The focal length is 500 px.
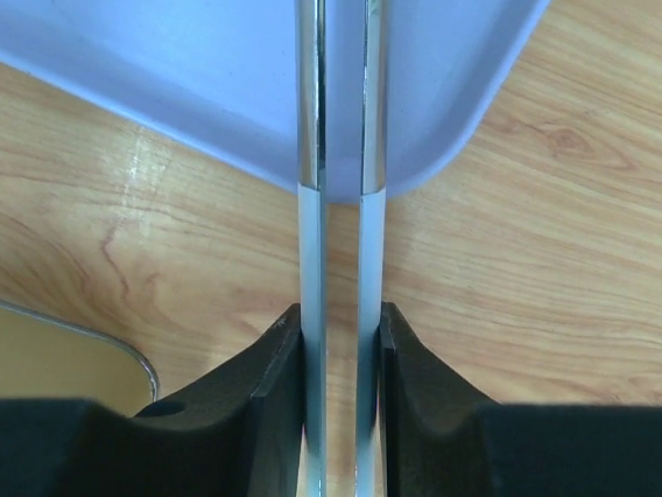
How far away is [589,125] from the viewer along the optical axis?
0.446ft

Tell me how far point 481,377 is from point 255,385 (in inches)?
4.32

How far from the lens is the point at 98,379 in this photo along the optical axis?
0.496ft

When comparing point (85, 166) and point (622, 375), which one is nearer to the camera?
point (85, 166)

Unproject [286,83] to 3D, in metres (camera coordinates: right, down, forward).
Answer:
(-0.011, -0.042, 0.128)

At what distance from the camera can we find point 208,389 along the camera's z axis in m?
0.084

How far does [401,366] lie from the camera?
0.304 feet

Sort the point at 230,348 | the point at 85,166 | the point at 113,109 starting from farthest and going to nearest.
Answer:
the point at 230,348, the point at 85,166, the point at 113,109

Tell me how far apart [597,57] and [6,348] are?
0.178m

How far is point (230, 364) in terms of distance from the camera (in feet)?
0.319

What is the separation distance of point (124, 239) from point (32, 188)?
0.089 ft

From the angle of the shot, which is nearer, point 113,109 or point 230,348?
point 113,109

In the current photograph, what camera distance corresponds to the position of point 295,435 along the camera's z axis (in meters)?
0.102

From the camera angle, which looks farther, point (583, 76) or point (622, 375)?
point (622, 375)

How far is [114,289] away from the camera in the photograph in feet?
0.507

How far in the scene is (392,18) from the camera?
12.2 centimetres

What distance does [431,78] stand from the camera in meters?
0.128

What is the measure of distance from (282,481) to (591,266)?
0.119 metres

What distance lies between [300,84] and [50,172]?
73 millimetres

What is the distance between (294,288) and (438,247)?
46mm

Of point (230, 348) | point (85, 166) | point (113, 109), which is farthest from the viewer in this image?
point (230, 348)

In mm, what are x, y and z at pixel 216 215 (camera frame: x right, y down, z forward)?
(-32, -9, 146)

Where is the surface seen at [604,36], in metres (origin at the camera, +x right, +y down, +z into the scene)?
(0.072, -0.056, 0.127)
